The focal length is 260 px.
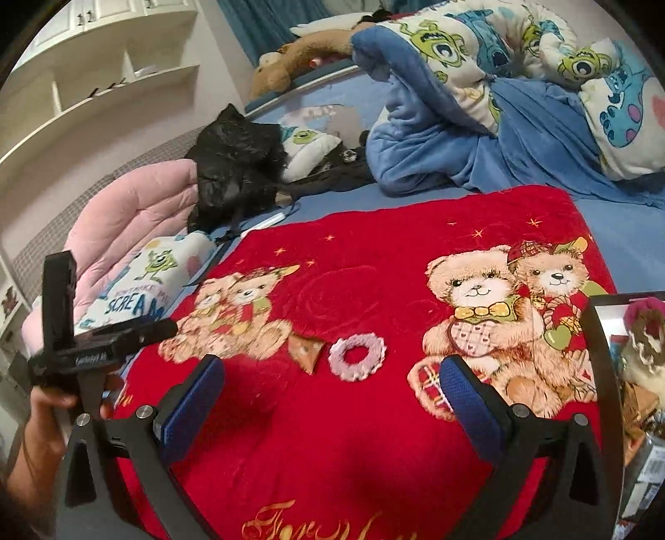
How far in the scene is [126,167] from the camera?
90.6cm

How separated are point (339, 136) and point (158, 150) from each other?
99.5cm

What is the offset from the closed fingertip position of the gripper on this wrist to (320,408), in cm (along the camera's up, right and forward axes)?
(-10.3, -1.3, 12.7)

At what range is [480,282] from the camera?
1.009 feet

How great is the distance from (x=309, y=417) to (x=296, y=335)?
12.7 centimetres

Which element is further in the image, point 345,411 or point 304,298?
point 304,298

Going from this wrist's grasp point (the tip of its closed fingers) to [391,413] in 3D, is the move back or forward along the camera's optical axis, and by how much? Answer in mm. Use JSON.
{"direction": "forward", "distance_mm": 95}

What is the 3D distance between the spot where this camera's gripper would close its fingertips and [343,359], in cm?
17.4

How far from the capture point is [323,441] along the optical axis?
224 millimetres

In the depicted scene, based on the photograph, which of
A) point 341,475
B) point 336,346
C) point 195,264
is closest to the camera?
point 341,475

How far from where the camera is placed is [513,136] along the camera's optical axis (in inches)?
17.24

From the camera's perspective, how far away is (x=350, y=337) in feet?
1.07

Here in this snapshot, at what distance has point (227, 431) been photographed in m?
0.26

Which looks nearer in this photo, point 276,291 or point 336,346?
point 336,346

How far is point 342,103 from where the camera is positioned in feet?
3.14

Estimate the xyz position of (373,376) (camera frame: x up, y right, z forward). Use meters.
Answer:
(-0.104, 0.047, 0.267)

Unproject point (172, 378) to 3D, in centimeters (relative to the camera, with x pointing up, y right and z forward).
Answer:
(-17.0, -27.9, 36.6)

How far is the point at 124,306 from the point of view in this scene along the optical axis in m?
0.53

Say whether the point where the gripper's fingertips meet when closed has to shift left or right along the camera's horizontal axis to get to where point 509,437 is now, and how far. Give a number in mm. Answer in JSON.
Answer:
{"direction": "right", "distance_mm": 53}

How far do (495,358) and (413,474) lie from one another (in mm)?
142

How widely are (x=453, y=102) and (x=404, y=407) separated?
0.63 m

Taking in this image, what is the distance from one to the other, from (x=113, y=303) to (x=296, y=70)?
3.922 feet

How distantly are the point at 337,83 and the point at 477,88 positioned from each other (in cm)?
69.4

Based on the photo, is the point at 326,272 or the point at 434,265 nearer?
the point at 434,265

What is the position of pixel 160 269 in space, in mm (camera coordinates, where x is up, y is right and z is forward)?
(38, -513, 646)

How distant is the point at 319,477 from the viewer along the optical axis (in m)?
0.19

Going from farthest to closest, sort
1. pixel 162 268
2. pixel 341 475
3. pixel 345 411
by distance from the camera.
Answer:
pixel 162 268
pixel 345 411
pixel 341 475
